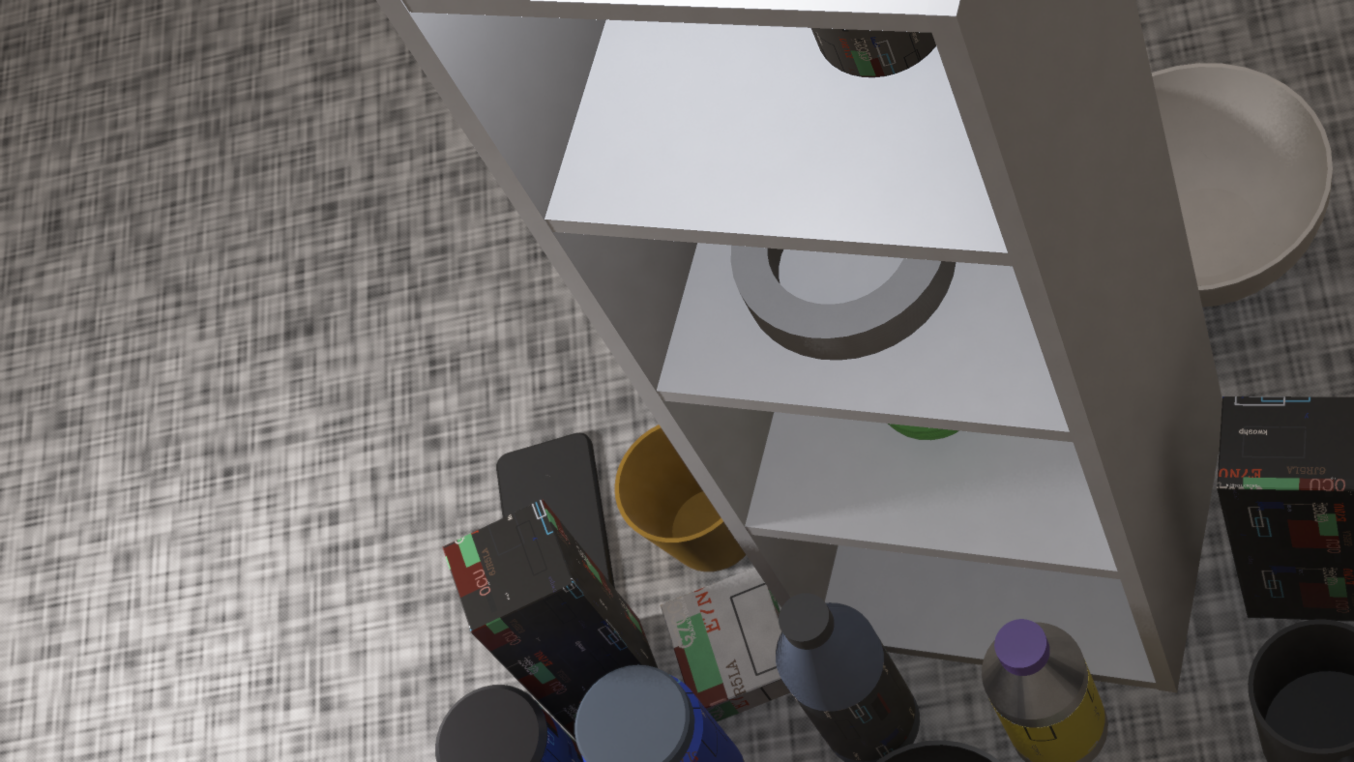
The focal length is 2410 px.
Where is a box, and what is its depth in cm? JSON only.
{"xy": [727, 643], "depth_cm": 156.3}
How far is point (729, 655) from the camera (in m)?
1.559
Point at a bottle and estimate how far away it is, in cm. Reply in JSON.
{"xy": [844, 679], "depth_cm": 141.1}
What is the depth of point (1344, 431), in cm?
132.8
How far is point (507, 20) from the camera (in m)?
1.065
